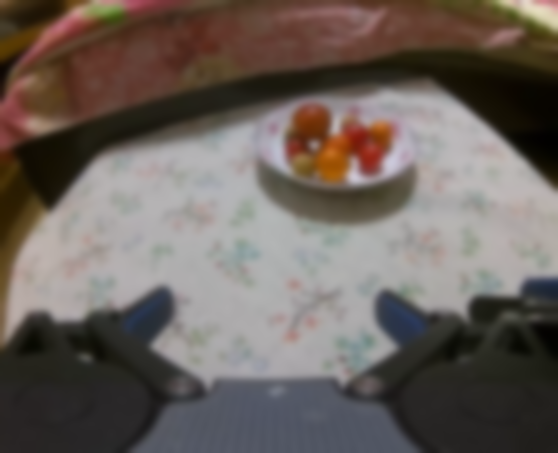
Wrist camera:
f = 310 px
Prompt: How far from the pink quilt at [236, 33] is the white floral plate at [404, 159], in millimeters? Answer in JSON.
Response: {"answer_mm": 274}

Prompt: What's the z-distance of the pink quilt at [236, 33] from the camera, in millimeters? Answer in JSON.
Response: {"answer_mm": 364}

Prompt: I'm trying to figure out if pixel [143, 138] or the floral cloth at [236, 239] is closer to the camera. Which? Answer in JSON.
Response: {"answer": "floral cloth at [236, 239]"}

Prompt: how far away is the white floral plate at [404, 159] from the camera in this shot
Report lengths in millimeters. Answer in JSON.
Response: {"answer_mm": 302}

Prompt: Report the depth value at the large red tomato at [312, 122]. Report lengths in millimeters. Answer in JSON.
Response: {"answer_mm": 306}

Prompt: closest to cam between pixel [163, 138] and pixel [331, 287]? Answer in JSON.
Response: {"answer": "pixel [331, 287]"}

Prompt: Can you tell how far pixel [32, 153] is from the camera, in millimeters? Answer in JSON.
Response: {"answer_mm": 375}

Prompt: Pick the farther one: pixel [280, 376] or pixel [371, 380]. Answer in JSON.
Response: {"answer": "pixel [280, 376]"}

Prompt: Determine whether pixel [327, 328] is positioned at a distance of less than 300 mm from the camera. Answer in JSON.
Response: {"answer": true}

